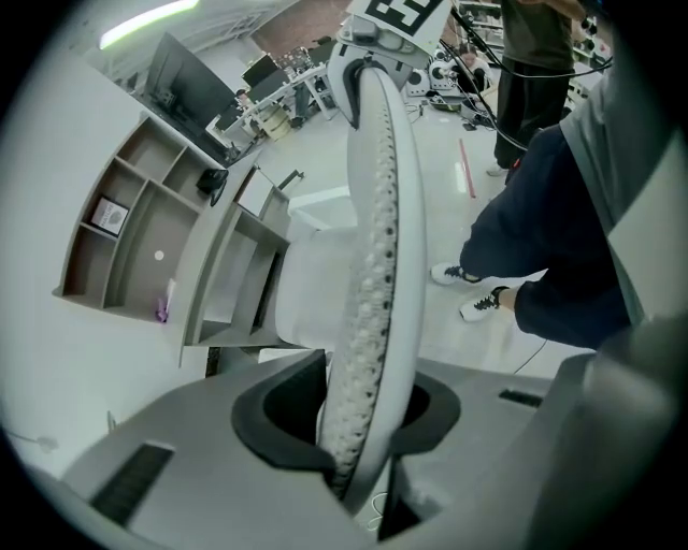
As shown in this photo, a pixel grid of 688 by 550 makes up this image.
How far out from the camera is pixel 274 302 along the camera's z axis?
1.221m

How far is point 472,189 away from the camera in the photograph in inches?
32.74

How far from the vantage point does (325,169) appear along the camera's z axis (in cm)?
144.9

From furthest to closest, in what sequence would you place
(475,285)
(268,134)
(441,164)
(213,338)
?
1. (268,134)
2. (441,164)
3. (475,285)
4. (213,338)

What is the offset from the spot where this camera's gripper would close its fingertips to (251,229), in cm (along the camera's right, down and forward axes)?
(-53.2, -31.3, 75.2)

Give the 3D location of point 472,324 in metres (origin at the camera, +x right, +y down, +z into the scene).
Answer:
(0.675, 0.265, 0.679)

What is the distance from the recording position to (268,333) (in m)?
1.108

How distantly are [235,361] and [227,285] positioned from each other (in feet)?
1.662

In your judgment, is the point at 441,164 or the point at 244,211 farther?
the point at 441,164

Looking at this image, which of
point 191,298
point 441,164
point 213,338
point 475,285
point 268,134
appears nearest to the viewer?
point 191,298

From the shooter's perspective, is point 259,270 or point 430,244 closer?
point 430,244

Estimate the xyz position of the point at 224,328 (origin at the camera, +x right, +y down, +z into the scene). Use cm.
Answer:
(-71.2, 33.5, 84.0)

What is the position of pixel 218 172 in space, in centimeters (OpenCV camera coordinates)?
(-66.8, -55.6, 67.8)

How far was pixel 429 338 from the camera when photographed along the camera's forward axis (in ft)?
2.452

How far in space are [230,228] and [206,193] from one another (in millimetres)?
456

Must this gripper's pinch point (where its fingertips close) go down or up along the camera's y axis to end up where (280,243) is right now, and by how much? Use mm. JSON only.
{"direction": "up", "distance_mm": 249}

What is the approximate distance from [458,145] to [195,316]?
199.8 centimetres

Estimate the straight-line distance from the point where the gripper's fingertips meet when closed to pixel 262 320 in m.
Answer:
1.326

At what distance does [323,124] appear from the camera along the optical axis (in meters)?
1.835

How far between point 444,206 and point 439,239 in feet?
0.782

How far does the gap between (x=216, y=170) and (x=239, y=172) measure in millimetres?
239

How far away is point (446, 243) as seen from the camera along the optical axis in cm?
83.6

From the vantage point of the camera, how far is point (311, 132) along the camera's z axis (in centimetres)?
186.8

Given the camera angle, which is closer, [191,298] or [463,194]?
[191,298]

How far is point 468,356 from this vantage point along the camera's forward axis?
0.645 metres

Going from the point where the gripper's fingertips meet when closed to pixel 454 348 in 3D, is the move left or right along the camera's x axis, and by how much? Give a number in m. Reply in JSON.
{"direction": "right", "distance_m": 0.569}

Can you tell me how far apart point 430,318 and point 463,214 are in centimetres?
66.9
